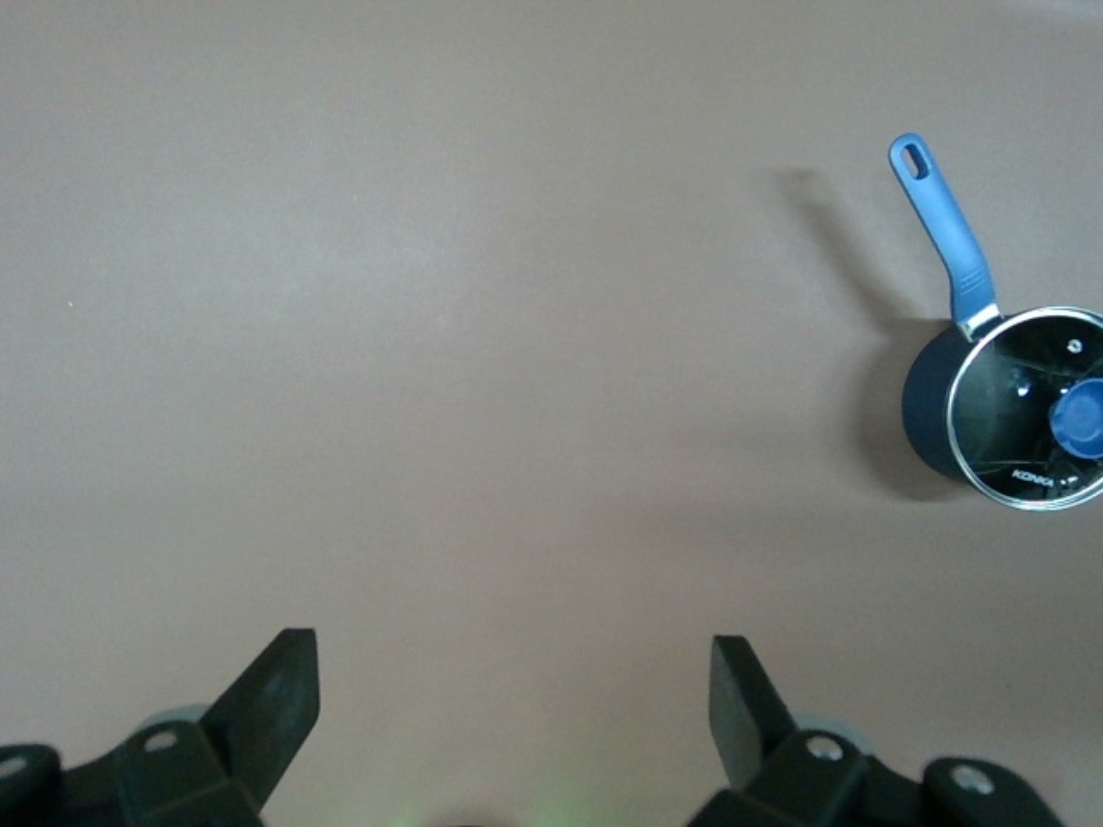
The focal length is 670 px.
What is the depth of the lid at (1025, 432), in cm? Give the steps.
True span ≈ 16.6 cm
Opposite edges: (1025, 314), (1025, 507)
Span in the image = 507 − 314 = 193 px
Depth = focal length × true span ÷ span in the image = 670 × 16.6 ÷ 193 = 57.6 cm
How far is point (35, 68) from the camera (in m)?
0.60
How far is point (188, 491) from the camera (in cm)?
64.8
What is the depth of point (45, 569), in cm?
65.7
